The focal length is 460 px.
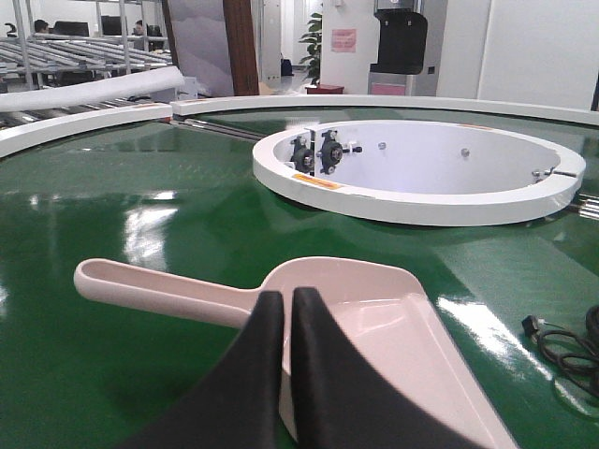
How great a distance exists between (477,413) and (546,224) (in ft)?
1.38

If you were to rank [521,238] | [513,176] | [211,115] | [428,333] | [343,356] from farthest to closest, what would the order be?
1. [211,115]
2. [513,176]
3. [521,238]
4. [428,333]
5. [343,356]

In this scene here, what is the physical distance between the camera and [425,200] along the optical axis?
2.014ft

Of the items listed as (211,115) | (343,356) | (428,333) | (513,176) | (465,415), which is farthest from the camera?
(211,115)

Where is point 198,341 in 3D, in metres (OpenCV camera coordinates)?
(-0.073, 0.117, 0.390)

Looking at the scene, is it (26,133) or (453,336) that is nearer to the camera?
(453,336)

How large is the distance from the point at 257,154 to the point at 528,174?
0.55 m

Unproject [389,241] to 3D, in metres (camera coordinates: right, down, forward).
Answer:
(0.131, 0.048, 0.582)

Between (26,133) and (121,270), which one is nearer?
(121,270)

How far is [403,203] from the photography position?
0.61 meters

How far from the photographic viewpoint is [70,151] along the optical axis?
979mm

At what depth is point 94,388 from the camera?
13.29 inches

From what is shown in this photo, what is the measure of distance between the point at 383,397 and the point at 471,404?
293 mm

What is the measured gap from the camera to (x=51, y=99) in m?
1.64

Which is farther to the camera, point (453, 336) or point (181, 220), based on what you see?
point (181, 220)

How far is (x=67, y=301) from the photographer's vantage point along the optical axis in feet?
1.45

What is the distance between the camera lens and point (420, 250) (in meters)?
0.56

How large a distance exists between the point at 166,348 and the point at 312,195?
0.35 metres

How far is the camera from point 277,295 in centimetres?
11.9

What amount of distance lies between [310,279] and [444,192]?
0.81 metres

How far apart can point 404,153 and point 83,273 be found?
3.253 ft

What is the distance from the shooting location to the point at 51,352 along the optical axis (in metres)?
0.37

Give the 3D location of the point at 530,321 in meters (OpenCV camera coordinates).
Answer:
(0.217, 0.105, 0.412)
